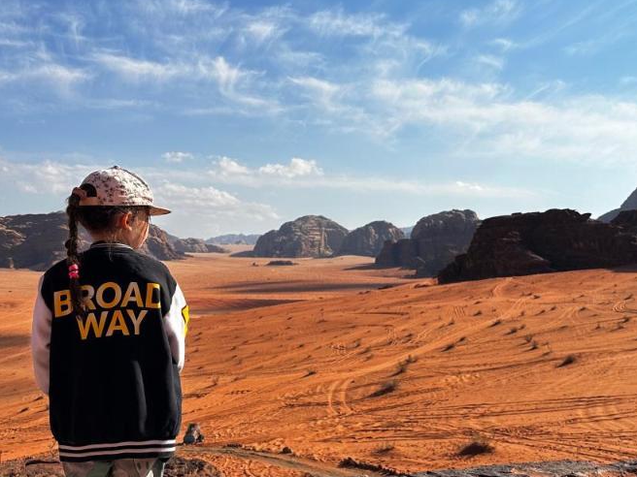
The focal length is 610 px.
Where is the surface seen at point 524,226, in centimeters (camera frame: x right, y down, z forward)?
(1333, -75, 3913)

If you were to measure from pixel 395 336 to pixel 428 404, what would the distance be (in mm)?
8131

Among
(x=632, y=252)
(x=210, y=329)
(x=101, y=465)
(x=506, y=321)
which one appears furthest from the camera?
(x=632, y=252)

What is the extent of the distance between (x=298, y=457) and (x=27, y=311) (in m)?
32.8

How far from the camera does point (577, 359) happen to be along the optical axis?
43.1ft

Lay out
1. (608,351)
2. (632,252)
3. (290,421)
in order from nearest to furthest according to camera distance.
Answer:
(290,421) < (608,351) < (632,252)

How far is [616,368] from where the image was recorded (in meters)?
12.1

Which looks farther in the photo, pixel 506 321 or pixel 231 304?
pixel 231 304

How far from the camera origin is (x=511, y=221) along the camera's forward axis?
39.4 meters

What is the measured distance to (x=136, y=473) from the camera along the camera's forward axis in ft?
8.68

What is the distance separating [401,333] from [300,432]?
10.2 meters

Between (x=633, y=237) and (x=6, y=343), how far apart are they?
110 ft

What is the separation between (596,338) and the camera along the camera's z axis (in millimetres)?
15038

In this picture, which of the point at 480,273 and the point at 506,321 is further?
the point at 480,273

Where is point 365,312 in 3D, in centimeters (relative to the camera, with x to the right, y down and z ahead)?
(198, 310, 2534)

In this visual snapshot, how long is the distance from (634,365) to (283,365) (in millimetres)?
8392

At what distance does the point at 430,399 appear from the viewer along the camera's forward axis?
1137 cm

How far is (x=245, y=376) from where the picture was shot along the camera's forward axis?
15260 millimetres

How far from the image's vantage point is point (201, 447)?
880cm

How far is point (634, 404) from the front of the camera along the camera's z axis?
9.72 m

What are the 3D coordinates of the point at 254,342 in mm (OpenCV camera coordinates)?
(-2094, 3492, 20472)

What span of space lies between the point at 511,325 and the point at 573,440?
35.1ft

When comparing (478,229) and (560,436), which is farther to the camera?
(478,229)
